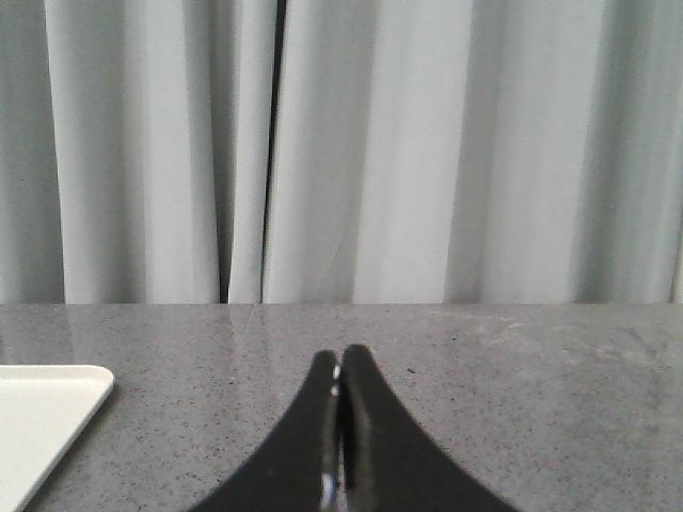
> Can you tell how far pixel 487,155 is from the camera, in meters?
0.674 metres
> Pixel 282,24 is how far from the camera, in meters?
0.611 metres
> Distance of pixel 219,159 from the lens, in meters?
0.642 metres
> Find which of pixel 680,273 and pixel 50,84 lies farther from the camera.
Pixel 680,273
